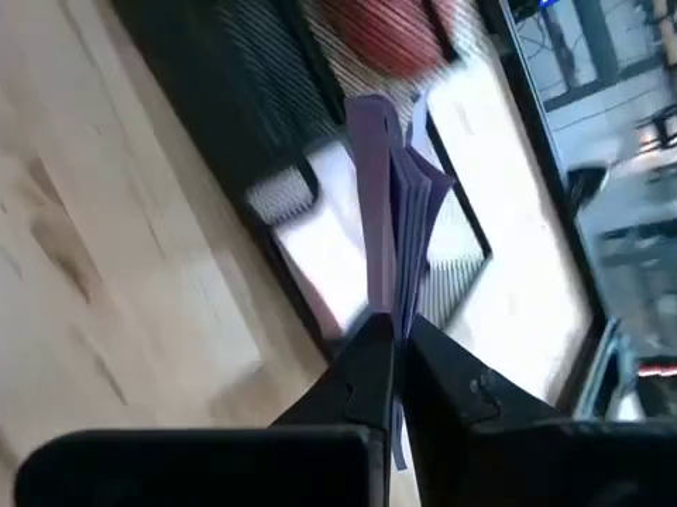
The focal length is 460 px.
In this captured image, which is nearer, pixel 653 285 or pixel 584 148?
pixel 653 285

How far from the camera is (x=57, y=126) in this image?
163 mm

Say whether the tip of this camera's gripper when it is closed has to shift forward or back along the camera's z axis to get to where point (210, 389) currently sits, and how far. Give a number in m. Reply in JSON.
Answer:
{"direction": "forward", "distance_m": 0.075}

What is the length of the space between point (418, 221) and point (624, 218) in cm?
345.5

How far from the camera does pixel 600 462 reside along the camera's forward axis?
35mm

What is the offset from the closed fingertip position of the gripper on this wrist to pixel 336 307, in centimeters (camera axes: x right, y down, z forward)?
(-1.5, 1.0, 13.3)

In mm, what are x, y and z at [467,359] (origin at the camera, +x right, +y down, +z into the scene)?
(22, 18, 78)

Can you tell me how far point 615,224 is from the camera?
3006 millimetres

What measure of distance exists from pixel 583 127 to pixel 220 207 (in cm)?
337.8

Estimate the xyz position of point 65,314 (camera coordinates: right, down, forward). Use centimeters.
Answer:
(-9.0, 2.0, 15.4)

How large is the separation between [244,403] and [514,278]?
289mm

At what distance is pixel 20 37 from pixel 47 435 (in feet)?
0.440

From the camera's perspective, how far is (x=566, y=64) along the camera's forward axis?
276.2cm

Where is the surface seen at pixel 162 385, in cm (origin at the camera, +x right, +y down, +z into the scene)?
(-6.5, 4.9, 17.1)

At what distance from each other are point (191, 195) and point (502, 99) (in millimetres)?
377

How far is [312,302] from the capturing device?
231mm

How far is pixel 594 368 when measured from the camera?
1.480 feet

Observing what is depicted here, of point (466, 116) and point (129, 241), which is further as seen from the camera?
point (466, 116)

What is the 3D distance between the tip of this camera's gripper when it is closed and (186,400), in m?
0.106

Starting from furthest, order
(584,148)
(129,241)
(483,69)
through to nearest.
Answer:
(584,148), (483,69), (129,241)

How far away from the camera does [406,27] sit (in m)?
0.314

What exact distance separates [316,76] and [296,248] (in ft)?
0.325

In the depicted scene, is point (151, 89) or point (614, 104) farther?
point (614, 104)

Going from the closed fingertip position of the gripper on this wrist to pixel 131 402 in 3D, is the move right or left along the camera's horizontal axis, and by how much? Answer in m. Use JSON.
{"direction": "left", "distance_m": 0.087}

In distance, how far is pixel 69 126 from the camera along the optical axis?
6.54 inches

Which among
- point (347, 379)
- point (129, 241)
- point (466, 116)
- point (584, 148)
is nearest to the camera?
point (347, 379)

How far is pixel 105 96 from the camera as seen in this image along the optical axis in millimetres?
177
